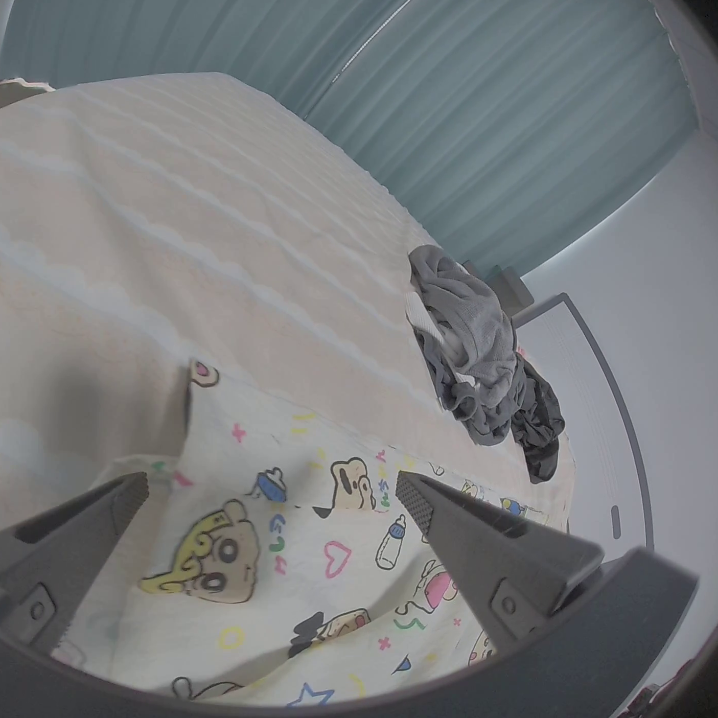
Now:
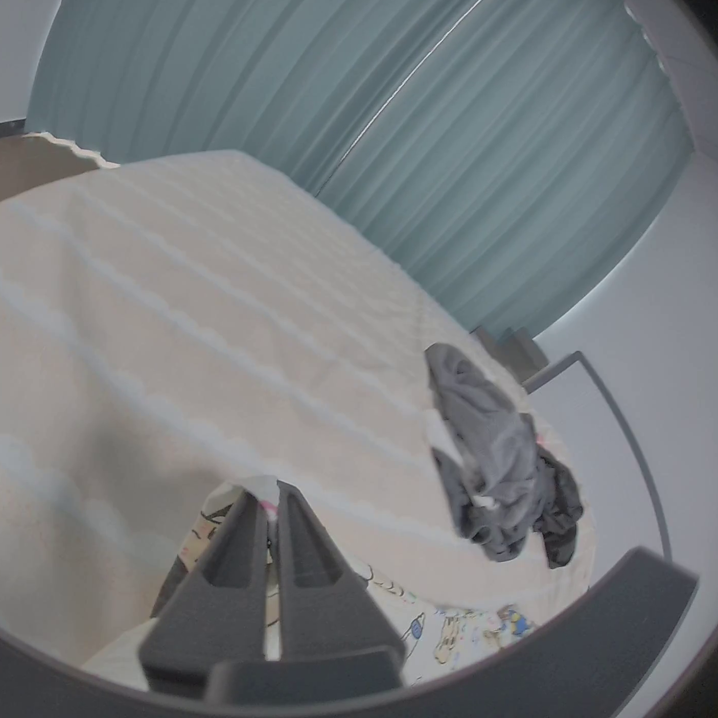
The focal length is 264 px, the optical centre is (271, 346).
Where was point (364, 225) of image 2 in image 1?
[353, 152]
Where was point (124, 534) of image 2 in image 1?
[127, 312]
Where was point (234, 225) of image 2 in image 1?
[222, 126]
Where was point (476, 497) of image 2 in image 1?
[458, 373]
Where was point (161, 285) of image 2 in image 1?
[160, 156]
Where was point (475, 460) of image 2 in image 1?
[456, 338]
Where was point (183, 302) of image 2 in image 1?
[180, 169]
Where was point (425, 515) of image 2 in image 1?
[410, 375]
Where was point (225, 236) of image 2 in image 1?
[214, 132]
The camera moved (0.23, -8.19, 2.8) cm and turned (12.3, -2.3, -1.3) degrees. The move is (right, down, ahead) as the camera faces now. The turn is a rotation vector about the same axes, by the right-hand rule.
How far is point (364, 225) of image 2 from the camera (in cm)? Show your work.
In image 1: (353, 152)
Lens distortion: too large to triangulate
Estimated depth ≈ 111.5 cm
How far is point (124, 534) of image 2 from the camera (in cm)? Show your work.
In image 1: (127, 312)
Lens distortion: too large to triangulate
Estimated depth ≈ 10.1 cm
